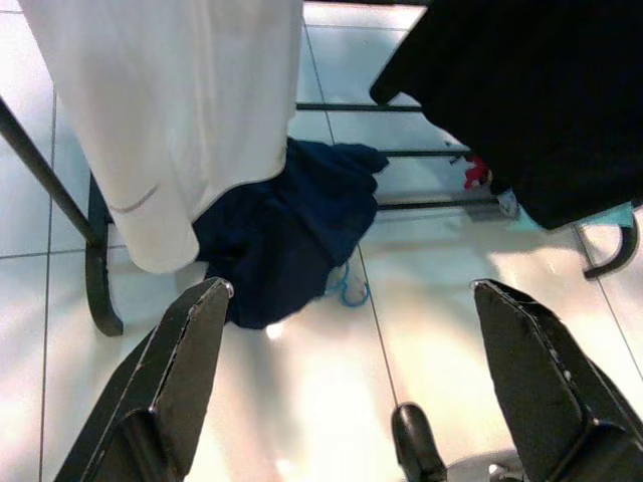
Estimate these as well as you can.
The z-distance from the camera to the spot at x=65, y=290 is 672 mm.
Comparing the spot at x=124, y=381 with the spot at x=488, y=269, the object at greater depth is the spot at x=488, y=269.
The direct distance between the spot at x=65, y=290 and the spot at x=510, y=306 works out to 748 mm.
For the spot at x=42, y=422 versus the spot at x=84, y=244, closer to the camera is the spot at x=42, y=422.
